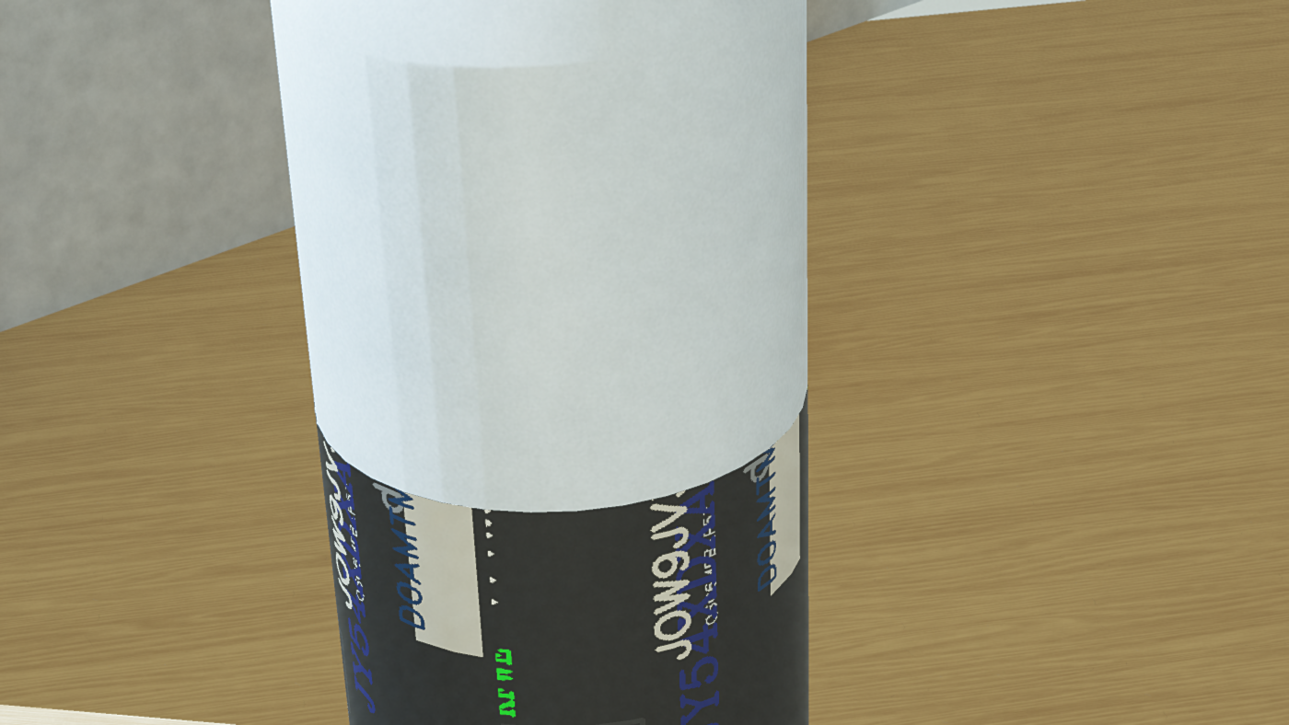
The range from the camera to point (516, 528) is 40 centimeters.
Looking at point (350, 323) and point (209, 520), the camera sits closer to point (350, 323).
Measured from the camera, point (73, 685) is 310 centimeters away.
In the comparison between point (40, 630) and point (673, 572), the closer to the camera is point (673, 572).
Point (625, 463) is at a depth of 40 centimeters.
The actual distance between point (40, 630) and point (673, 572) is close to 292 centimeters.
